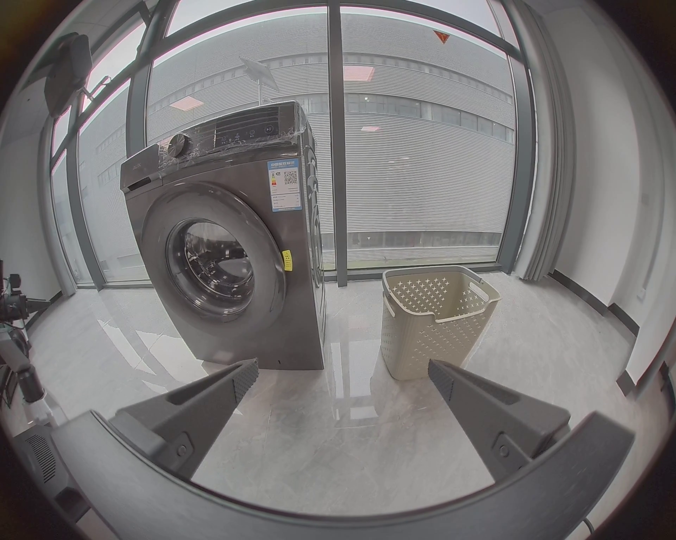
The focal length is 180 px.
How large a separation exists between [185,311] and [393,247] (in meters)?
1.24

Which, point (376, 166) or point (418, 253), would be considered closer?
point (376, 166)

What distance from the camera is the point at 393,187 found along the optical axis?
1.07 metres

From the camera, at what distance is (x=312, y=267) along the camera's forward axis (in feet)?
1.53

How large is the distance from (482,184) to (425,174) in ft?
1.69

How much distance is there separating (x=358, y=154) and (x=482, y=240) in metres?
1.24

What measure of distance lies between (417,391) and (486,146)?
1580 mm

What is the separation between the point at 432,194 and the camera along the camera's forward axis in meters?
1.10

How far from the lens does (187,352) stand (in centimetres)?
68.7

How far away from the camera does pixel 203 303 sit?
513 millimetres

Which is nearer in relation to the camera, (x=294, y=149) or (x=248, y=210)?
(x=294, y=149)

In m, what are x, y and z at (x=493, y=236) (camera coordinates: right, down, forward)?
(1.335, -0.293, 1.291)

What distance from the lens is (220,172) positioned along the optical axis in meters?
0.34

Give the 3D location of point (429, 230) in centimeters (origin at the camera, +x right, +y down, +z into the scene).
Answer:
(65.3, -28.8, 123.3)

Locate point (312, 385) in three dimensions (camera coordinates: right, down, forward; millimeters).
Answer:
(-103, 433, 608)

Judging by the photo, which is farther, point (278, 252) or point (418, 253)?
point (418, 253)

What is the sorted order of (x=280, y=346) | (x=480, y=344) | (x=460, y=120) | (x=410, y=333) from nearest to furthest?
(x=410, y=333)
(x=280, y=346)
(x=480, y=344)
(x=460, y=120)

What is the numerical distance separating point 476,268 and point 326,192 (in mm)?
1373

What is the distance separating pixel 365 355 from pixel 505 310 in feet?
3.13

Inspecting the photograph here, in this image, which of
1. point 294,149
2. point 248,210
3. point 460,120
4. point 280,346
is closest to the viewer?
point 294,149

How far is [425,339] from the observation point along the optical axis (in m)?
0.49

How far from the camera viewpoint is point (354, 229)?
46.78 inches

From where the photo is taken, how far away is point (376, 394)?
56.7 centimetres
